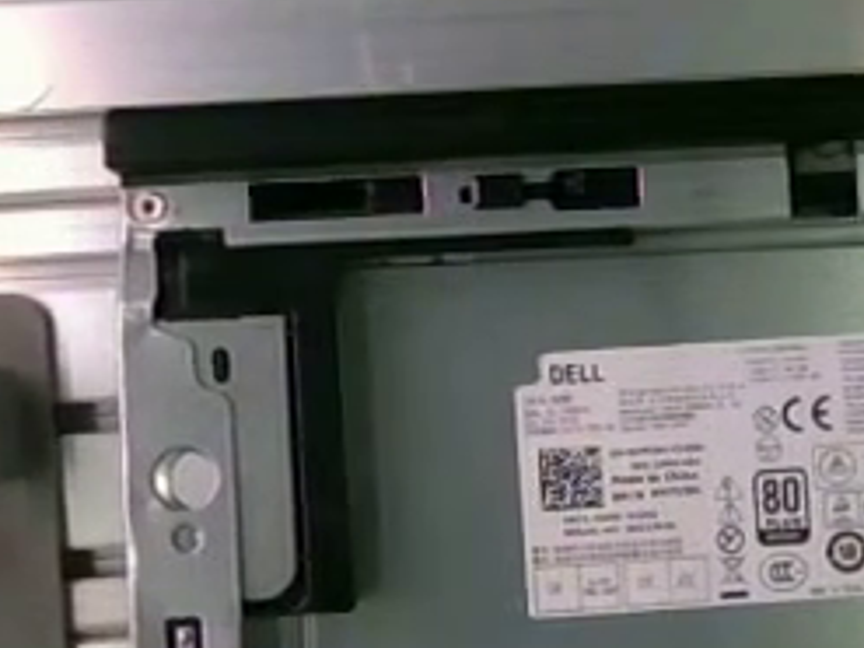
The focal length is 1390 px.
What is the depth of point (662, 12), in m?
0.385
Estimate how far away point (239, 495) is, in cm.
21.0
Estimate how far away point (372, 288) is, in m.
0.223
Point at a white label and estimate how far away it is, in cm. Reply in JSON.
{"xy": [785, 467], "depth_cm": 22.4}
